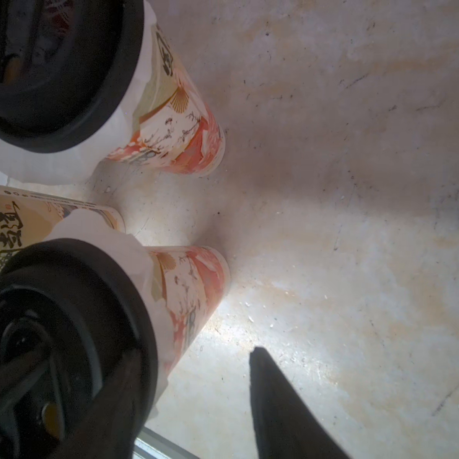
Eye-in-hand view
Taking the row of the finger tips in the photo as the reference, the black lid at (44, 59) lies above it.
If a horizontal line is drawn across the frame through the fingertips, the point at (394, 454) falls below it.
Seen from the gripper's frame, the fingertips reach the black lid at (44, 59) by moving 5.1 centimetres to the left, 9.6 centimetres up and 3.7 centimetres forward.
